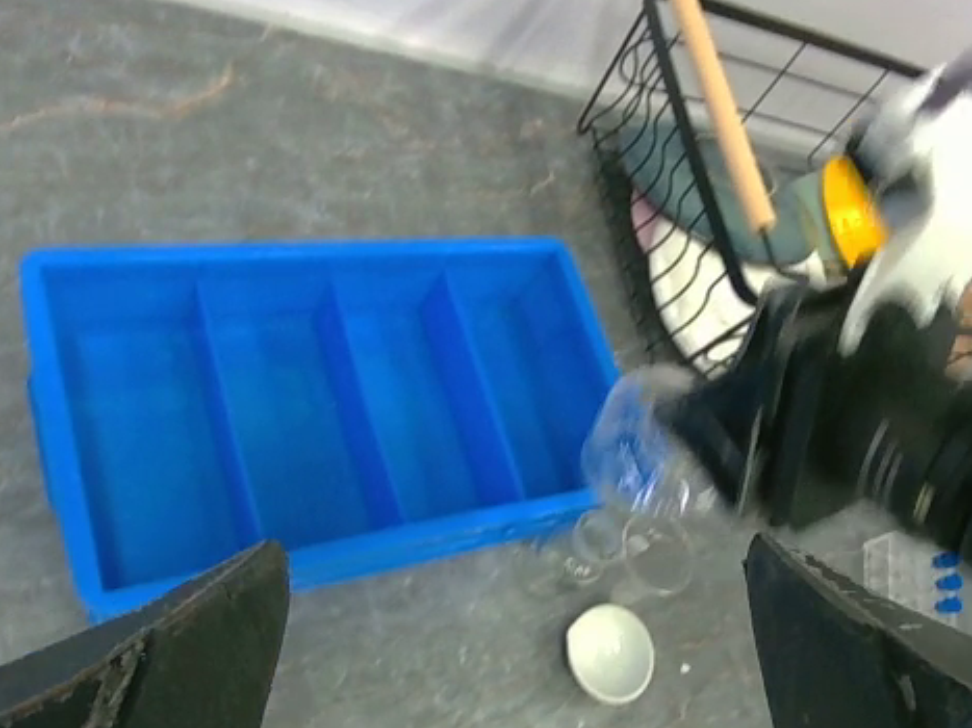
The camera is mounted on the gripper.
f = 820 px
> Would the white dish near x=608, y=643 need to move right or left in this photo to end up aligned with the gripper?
left
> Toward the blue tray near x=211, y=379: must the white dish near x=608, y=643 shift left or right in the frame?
left
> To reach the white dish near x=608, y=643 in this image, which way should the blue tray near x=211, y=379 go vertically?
down
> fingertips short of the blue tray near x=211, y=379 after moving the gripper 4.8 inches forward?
yes
